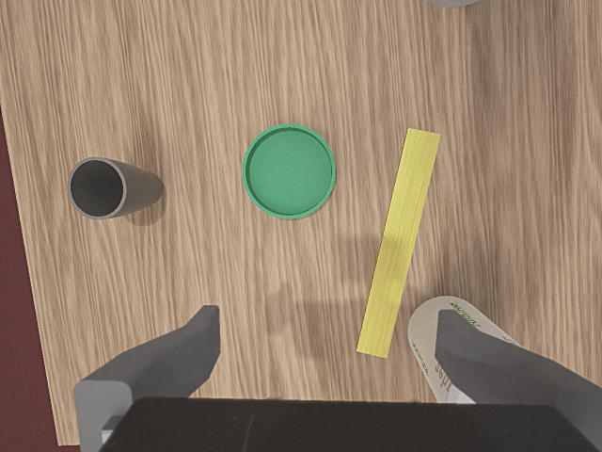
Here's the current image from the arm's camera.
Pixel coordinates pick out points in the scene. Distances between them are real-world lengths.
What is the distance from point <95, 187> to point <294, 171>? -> 16.6 centimetres
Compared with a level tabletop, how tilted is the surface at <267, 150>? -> 0°
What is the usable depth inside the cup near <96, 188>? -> 6.8 centimetres
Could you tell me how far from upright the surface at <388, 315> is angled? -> 90°
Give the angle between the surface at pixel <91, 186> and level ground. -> 86°
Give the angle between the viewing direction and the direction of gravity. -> 8°
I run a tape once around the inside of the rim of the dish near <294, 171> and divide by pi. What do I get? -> 7.5 centimetres
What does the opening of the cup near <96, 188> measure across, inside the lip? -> 4.2 centimetres
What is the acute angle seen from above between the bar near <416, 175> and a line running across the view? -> 78°
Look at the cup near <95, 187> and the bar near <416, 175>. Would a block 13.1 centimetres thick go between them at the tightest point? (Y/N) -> Y
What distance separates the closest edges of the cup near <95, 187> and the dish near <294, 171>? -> 7.7 centimetres
